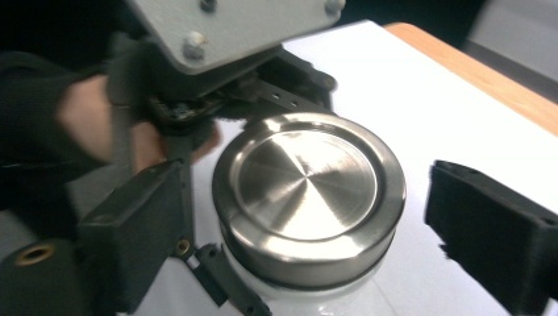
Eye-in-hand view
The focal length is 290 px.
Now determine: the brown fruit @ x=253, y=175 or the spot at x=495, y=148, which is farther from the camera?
I can't spot any brown fruit.
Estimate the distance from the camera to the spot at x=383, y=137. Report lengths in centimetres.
35.3 centimetres, roughly.
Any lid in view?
yes
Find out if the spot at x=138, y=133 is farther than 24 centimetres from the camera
no
